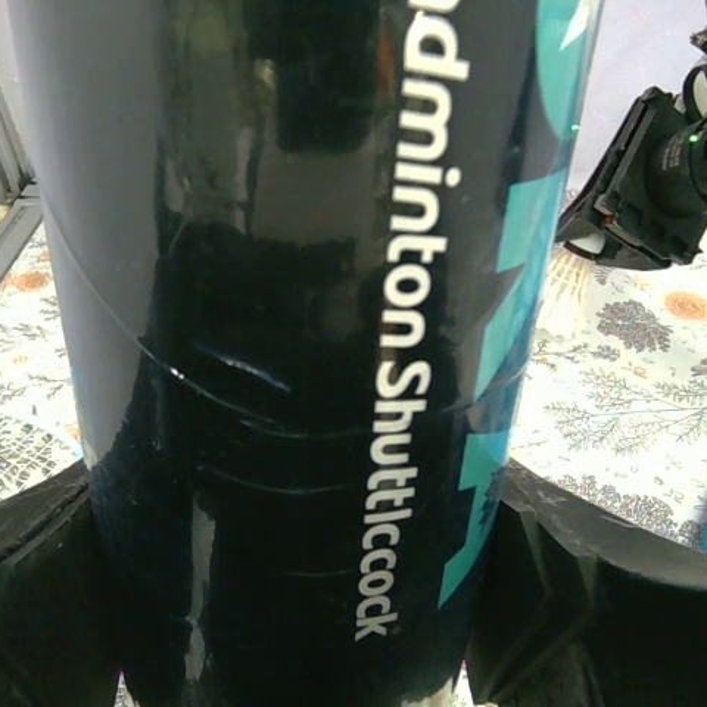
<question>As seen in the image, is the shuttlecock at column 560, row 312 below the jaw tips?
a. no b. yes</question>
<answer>a</answer>
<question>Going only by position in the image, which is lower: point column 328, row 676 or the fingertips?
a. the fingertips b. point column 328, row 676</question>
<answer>b</answer>
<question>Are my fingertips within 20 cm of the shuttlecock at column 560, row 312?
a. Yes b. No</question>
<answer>b</answer>
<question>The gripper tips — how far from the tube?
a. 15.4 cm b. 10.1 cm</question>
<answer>b</answer>
